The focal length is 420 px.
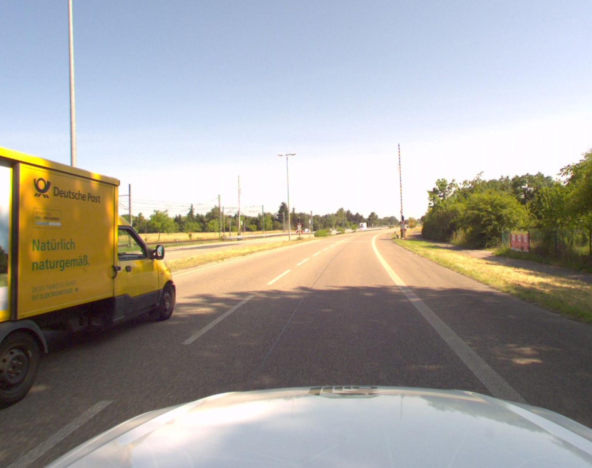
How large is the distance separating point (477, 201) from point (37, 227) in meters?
35.0

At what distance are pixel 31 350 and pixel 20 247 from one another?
145 centimetres

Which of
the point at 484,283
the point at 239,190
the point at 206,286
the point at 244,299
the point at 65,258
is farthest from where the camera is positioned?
the point at 239,190

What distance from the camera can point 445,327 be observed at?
20.3 ft

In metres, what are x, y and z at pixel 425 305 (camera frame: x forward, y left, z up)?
(7.91, -2.51, -1.35)

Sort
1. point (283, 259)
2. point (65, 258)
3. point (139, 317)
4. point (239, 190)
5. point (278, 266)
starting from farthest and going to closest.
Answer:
point (239, 190)
point (283, 259)
point (278, 266)
point (139, 317)
point (65, 258)

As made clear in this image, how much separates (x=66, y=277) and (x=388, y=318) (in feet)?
15.0

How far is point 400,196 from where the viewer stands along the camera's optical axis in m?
52.1

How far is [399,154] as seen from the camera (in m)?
52.1

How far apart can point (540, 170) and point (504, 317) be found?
8009 cm

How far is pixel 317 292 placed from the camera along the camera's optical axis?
32.6 ft

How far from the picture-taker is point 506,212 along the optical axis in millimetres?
31317

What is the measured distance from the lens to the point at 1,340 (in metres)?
4.38

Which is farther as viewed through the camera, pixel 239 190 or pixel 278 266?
pixel 239 190

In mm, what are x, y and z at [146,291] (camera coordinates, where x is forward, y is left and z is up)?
(6898, 2278, -878)

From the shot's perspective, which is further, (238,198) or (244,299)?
(238,198)

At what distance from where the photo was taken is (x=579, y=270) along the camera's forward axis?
16.3 meters

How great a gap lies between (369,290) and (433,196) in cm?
4009

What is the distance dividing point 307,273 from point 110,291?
9089 mm

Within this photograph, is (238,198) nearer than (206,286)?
No

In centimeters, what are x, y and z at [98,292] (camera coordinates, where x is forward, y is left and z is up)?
(542, 236, -69)

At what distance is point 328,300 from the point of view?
8.76m

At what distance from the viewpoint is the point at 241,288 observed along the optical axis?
11022 millimetres
